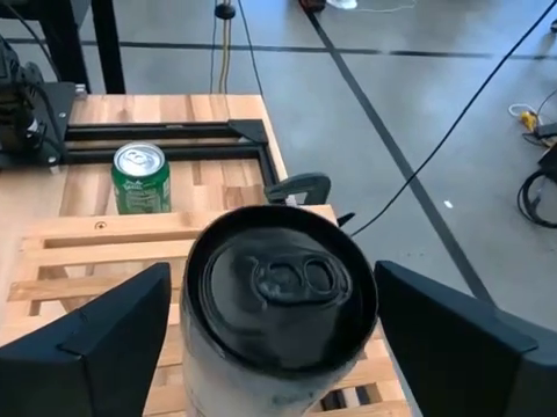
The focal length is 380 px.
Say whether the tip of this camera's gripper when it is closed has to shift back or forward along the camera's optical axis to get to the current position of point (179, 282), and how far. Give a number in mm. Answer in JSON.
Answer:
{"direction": "forward", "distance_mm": 161}

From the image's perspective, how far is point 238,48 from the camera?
260.7 cm

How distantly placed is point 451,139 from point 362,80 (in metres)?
0.699

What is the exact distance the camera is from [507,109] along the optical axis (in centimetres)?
266.6

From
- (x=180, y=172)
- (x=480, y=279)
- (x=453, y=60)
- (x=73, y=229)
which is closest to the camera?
(x=73, y=229)

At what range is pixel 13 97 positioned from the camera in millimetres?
442

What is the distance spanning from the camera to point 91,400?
0.197ft

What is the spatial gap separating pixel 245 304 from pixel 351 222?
1.673 metres

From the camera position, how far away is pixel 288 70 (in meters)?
2.528

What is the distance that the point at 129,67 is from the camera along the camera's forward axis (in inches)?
86.52

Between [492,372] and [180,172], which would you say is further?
[180,172]

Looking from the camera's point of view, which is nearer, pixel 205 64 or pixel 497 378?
pixel 497 378

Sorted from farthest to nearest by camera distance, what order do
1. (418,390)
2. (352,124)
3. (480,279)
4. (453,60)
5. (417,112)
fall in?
(453,60) > (417,112) > (352,124) > (480,279) > (418,390)

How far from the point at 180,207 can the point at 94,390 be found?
479mm

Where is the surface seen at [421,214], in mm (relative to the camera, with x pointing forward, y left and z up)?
(1851, -672, -30)

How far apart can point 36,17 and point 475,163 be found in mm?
2168

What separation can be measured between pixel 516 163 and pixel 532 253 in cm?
67.3

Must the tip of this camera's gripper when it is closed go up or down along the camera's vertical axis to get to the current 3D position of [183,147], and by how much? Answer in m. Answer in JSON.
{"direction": "up", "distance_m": 0.117}

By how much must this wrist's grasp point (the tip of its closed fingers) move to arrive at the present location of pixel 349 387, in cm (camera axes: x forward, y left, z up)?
(13.6, -4.6, -9.6)

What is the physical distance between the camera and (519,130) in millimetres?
2512

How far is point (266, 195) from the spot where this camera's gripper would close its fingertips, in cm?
44.0

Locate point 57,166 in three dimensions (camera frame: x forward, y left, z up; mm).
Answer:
(522, 326, 63)

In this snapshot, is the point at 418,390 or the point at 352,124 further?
the point at 352,124

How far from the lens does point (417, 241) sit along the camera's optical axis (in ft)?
5.684

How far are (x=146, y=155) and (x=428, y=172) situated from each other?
1912 millimetres

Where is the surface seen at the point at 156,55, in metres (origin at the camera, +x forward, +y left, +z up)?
(2.334, 0.786, 0.986)

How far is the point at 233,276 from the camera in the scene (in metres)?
0.099
